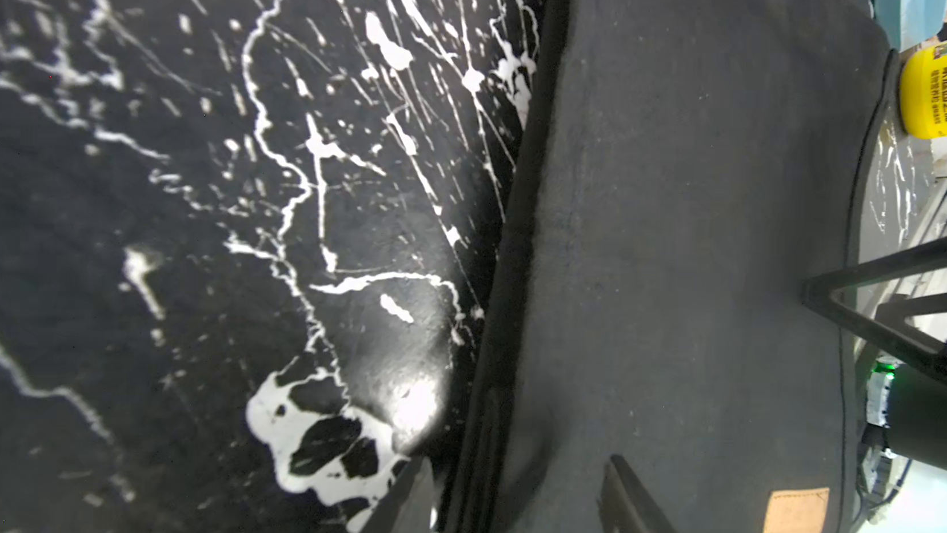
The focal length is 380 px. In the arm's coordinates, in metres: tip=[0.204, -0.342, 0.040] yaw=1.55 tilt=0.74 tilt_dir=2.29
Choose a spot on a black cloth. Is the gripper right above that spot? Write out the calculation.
Black cloth: pixel (659, 355)
Spot straight below the gripper: (487, 449)
Error right in the image ≈ 0.062 m
Error up in the image ≈ 0.019 m
Image right, in the arm's axes = (cos(yaw), sin(yaw)) = (cos(1.55), sin(1.55)) = (0.021, 1.000)
Image up, in the arm's axes = (-sin(yaw), cos(yaw)) = (-1.000, 0.021)
Move = error right × image right + error up × image up = 0.062 × (0.021, 1.000) + 0.019 × (-1.000, 0.021) = (-0.018, 0.062) m
Goal = tip + move = (0.204, -0.342) + (-0.018, 0.062) = (0.186, -0.280) m
Distance to move = √((-0.018)² + 0.062²) = 0.065 m
Lined up (within 0.02 m)? 0.065 ≥ 0.02, so no
